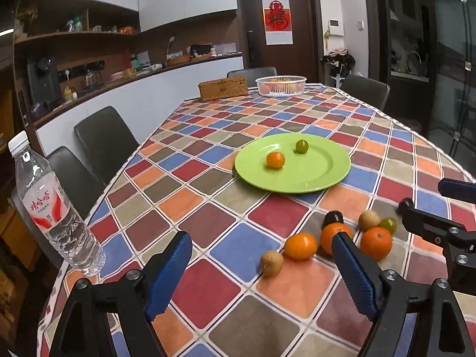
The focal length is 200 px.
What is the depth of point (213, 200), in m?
0.32
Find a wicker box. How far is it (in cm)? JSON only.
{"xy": [223, 88], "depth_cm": 95.5}
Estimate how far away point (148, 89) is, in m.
1.48
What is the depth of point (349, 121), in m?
0.57
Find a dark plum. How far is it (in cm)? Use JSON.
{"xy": [333, 218], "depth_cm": 24.2}
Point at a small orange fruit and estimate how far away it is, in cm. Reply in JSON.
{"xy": [275, 160], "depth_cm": 36.3}
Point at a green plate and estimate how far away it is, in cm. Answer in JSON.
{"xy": [317, 183], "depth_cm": 31.1}
